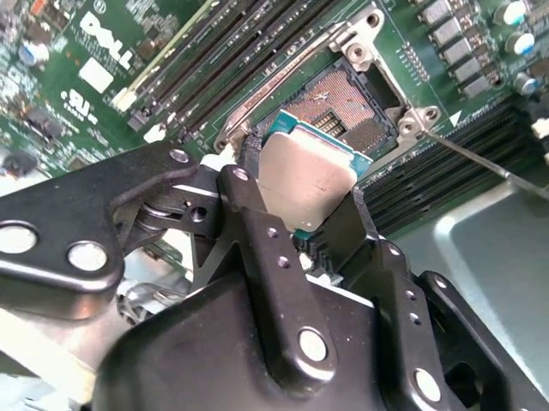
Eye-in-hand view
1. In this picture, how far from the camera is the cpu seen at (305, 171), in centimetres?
14.3
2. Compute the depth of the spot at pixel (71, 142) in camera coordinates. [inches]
7.3
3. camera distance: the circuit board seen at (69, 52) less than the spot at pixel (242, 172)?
No
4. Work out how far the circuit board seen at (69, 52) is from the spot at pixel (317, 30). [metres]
0.117
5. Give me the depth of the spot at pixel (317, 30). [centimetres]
15.0
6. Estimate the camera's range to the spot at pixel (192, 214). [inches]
4.2
